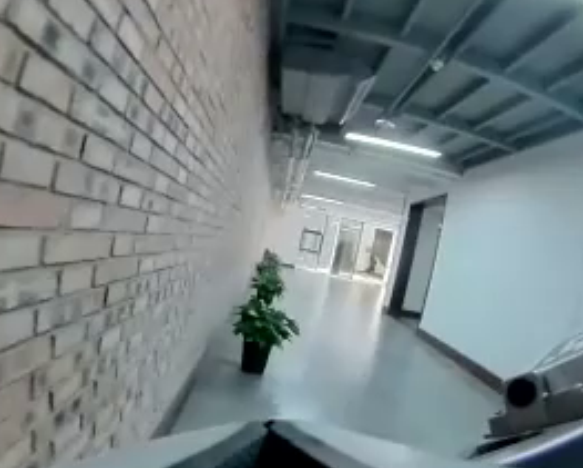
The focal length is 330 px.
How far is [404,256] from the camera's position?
15.099 ft

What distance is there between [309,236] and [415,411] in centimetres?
252.5

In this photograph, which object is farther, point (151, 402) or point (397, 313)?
point (397, 313)

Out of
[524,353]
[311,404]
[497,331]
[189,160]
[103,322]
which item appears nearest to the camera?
[103,322]

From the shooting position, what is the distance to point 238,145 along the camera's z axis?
7.177ft

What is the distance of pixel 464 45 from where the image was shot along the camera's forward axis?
87.71 inches

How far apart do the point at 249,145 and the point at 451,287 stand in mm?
3466

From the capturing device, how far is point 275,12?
7.205 ft

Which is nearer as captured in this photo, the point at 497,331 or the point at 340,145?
the point at 497,331

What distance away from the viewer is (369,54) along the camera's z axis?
9.153ft

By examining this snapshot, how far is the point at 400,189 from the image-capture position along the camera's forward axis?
4.48 metres

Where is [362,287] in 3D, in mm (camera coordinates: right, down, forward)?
(972, 718, 4487)

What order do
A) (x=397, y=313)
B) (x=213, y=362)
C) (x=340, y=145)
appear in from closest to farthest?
(x=213, y=362)
(x=340, y=145)
(x=397, y=313)

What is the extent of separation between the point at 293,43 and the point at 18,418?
2979mm

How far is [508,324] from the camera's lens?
324.0cm

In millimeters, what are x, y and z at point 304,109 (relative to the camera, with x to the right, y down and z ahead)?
(146, -1300, 3420)

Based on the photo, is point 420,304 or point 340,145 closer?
point 340,145

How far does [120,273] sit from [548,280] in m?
3.62

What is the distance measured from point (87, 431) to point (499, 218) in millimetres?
4429

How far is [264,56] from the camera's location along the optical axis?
2.47 metres

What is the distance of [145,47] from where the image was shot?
25.75 inches

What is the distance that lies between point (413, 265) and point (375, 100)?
246.2 cm

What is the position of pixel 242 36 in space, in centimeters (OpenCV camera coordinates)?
(-23.3, -100.0, 156.2)
